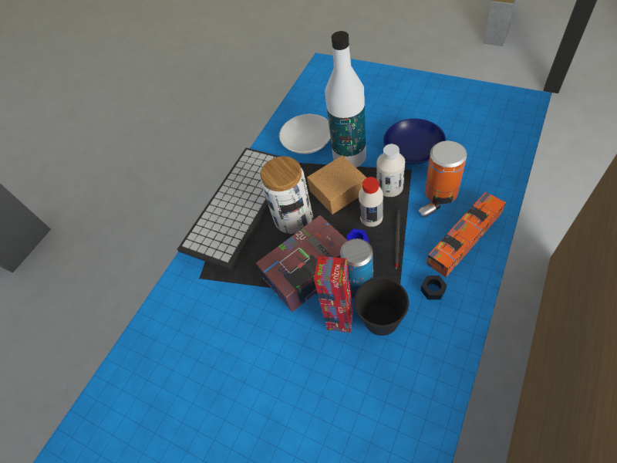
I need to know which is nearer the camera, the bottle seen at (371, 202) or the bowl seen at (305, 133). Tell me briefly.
Should be the bottle.

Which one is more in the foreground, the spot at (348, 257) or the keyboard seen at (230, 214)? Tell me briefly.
It's the spot at (348, 257).

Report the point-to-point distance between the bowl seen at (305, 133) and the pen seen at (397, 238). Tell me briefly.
roughly 36.6 centimeters

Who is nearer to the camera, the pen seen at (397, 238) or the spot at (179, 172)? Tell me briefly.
The pen seen at (397, 238) is closest.

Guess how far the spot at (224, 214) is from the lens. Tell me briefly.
It's roughly 94.7 centimeters from the lens.

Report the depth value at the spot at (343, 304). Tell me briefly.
Looks like 68.4 centimeters.

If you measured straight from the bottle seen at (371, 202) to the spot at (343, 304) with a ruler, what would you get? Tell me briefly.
I'd say 23.4 centimeters.

